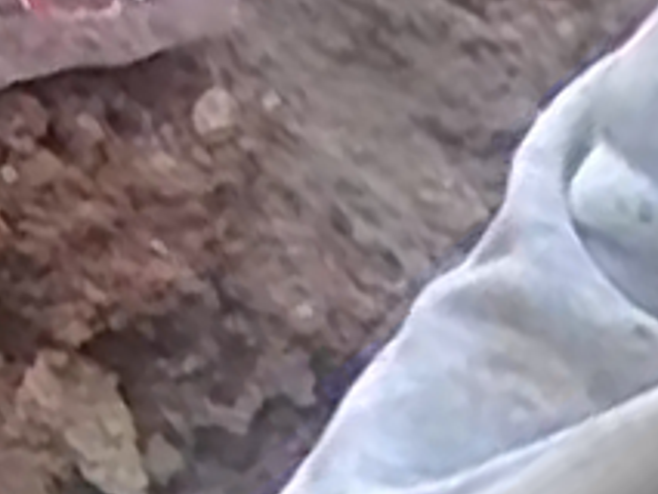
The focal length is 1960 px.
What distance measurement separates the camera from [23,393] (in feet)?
1.324

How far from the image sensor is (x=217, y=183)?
17.56 inches

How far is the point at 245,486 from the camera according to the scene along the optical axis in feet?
1.509

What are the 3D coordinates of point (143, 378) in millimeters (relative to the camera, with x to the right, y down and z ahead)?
(-41, 29, 438)

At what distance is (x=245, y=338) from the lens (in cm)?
45.3

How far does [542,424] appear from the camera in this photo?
309 millimetres

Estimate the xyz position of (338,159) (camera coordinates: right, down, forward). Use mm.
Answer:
(2, -24, 529)

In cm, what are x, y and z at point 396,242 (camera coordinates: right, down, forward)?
(1.8, -0.1, 54.1)

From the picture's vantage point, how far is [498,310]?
0.323 meters

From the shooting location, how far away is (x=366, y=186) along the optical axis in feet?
1.742

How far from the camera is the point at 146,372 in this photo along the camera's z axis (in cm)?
43.8

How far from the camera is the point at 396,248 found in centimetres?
54.0
